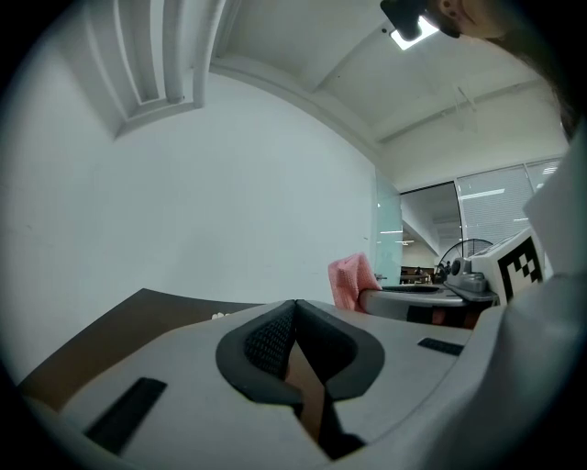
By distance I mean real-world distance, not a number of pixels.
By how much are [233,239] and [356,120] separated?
121.67 inches

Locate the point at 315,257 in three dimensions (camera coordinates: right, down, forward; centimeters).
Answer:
(18.0, 20.4, 117.8)

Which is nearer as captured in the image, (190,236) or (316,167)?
(190,236)

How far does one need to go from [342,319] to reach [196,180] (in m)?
1.04

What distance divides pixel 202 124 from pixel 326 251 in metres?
1.49

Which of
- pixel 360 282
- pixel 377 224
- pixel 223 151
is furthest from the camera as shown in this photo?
pixel 377 224

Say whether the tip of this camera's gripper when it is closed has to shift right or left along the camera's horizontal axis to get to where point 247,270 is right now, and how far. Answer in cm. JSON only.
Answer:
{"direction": "left", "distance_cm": 32.7}

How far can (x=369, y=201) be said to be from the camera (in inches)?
68.36

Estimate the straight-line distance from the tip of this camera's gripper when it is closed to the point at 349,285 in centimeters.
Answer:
4.8

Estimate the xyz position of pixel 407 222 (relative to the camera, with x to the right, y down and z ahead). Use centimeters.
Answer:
(298.7, -30.1, 308.5)

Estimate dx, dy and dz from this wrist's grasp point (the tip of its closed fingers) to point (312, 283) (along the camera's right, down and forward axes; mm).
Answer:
(138, 366, 1024)

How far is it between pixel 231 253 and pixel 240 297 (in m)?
0.30

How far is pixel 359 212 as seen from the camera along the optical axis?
1.58m

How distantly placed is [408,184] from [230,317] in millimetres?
3451

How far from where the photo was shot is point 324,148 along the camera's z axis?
1.39 m

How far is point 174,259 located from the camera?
66.3cm

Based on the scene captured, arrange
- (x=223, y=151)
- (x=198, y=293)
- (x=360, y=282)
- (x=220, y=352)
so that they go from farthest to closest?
(x=223, y=151) > (x=198, y=293) > (x=360, y=282) > (x=220, y=352)

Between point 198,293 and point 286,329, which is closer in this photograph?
point 286,329

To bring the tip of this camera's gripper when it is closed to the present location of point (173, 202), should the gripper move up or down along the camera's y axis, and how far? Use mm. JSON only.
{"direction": "up", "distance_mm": 248}

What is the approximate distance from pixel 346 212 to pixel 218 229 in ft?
4.07

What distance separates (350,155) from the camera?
165.5cm

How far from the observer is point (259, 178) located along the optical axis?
3.214 ft

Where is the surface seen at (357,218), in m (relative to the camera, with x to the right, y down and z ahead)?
(0.734, -0.188, 1.551)

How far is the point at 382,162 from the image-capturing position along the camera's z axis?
2528 mm

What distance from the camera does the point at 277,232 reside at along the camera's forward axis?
3.339 ft

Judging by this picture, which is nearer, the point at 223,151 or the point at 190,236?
the point at 190,236

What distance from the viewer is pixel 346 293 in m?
0.13
